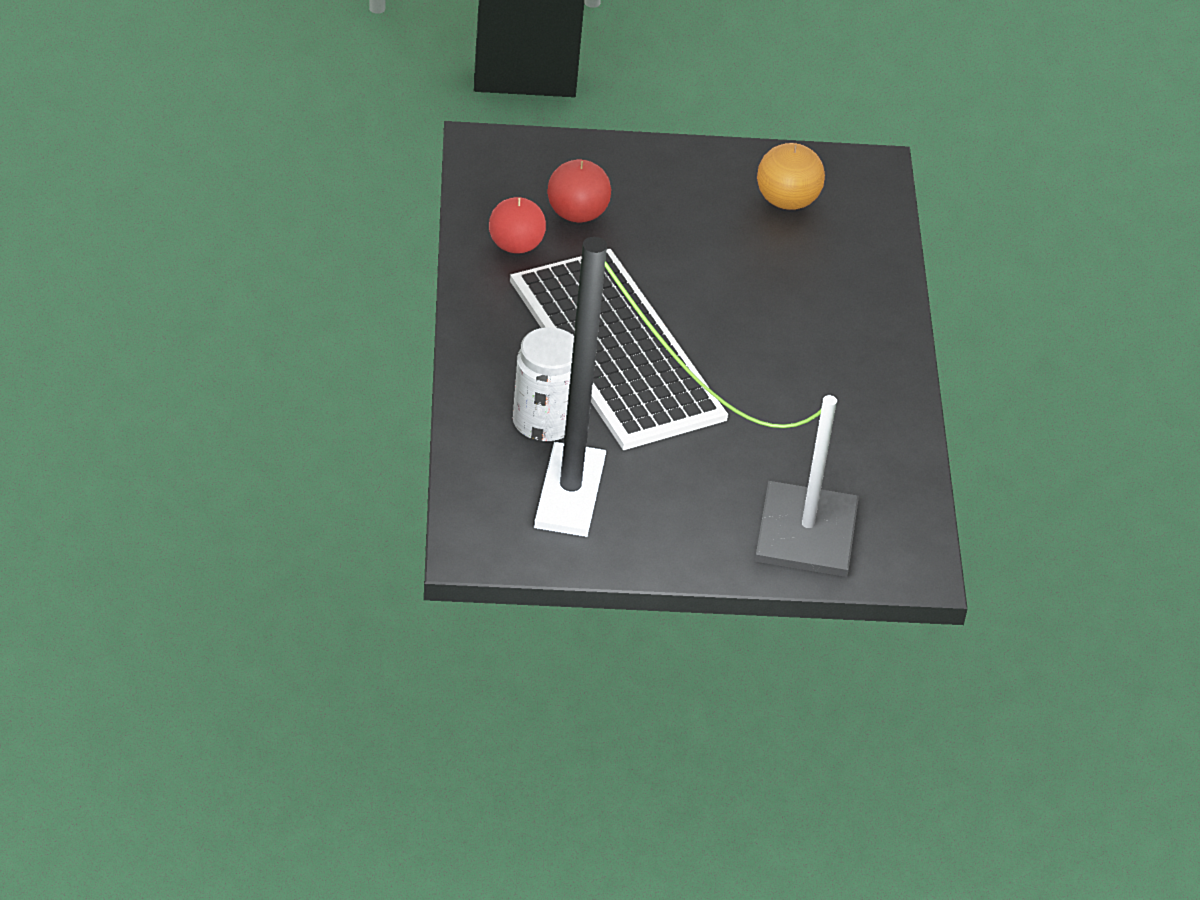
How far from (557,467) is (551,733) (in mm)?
968

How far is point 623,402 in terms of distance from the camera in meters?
3.51

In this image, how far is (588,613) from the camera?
176.78 inches

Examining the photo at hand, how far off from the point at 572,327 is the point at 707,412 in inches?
7.84

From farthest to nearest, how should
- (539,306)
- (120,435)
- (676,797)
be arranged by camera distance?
1. (120,435)
2. (676,797)
3. (539,306)

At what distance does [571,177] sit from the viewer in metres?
3.71

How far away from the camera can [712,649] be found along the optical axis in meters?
4.46

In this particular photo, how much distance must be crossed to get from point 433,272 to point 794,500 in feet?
5.48

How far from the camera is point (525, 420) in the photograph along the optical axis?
11.354 feet

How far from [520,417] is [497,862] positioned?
90.7cm

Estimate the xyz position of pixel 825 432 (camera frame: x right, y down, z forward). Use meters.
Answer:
(0.237, -0.018, 3.293)

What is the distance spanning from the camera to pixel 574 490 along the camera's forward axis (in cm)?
340.5

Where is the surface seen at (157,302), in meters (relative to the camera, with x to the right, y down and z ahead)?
(-0.689, -0.230, 4.888)

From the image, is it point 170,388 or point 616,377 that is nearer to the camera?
point 616,377

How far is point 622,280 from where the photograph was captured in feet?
12.00

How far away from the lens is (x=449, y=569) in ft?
10.93

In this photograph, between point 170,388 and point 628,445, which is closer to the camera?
point 628,445
